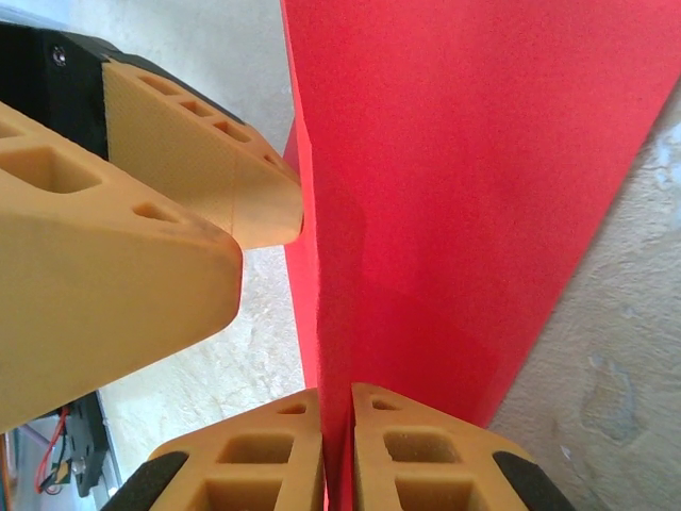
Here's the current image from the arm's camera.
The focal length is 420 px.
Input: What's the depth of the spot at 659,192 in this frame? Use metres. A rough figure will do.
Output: 0.07m from the camera.
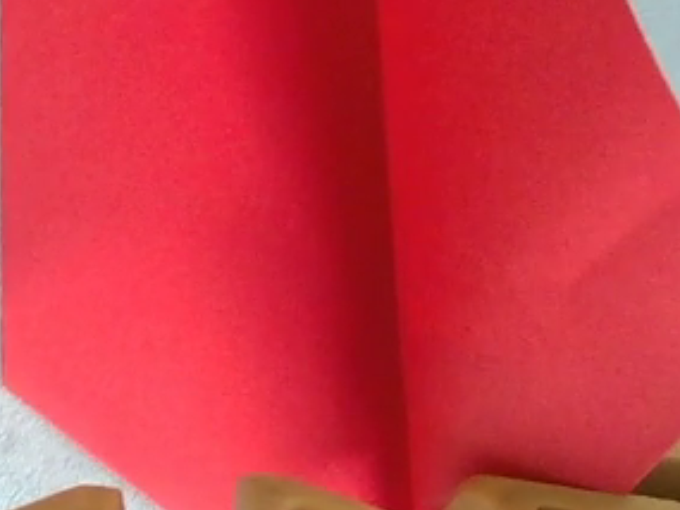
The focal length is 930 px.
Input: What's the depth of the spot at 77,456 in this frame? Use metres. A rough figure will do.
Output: 0.13m from the camera.
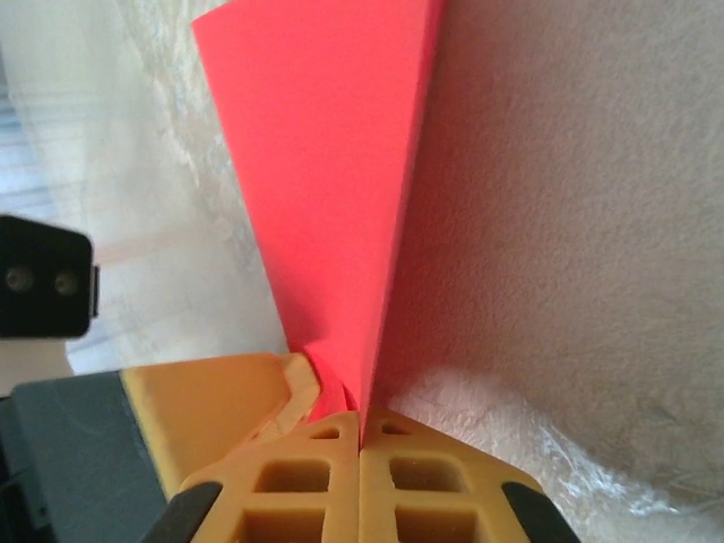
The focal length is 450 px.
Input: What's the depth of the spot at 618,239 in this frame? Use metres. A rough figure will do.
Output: 0.07m from the camera.
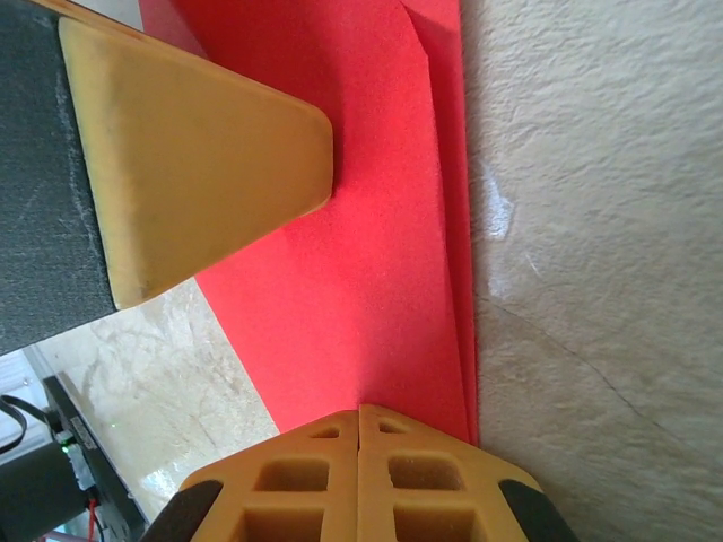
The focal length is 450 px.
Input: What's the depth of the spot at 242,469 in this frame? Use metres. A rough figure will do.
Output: 0.07m from the camera.
